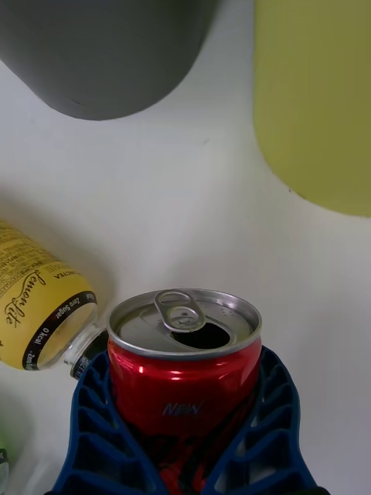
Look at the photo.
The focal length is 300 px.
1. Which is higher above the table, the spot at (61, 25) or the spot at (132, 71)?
The spot at (61, 25) is higher.
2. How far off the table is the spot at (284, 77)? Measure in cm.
It's 9.4 cm up.
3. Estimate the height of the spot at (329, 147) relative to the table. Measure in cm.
It's 7.4 cm up.
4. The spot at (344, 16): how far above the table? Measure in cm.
It's 13.6 cm up.
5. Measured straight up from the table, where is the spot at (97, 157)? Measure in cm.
It's 0.0 cm up.
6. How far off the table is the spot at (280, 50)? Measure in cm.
It's 10.5 cm up.
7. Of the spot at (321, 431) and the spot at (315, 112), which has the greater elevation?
It's the spot at (315, 112).
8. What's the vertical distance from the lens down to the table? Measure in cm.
The camera is at 21.1 cm.
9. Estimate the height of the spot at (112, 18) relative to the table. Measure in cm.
It's 8.6 cm up.
